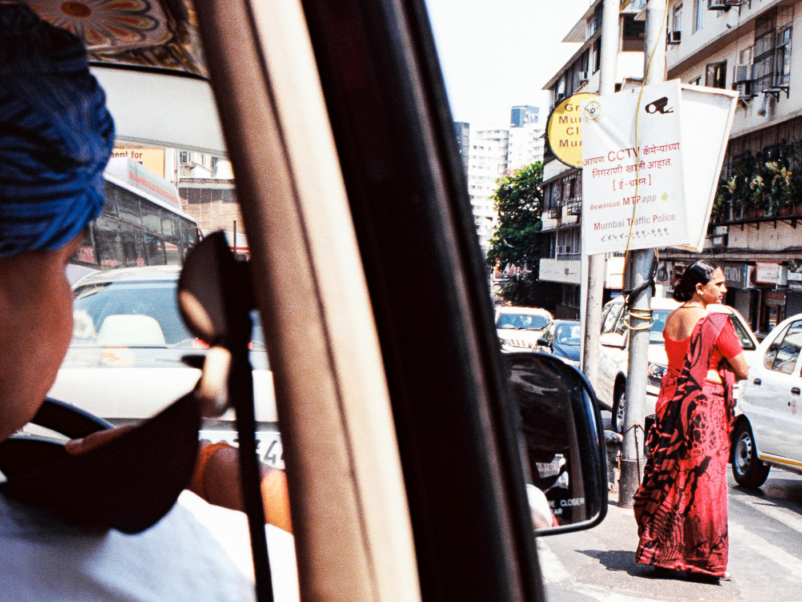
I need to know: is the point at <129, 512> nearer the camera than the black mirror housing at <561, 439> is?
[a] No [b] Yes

b

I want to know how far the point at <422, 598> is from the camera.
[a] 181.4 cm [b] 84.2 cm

b

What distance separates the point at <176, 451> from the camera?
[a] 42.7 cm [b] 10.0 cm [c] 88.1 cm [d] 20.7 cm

c

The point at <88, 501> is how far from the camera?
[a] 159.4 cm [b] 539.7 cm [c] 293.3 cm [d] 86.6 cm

d

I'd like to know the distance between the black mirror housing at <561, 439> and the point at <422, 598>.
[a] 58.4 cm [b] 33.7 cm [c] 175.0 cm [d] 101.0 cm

b

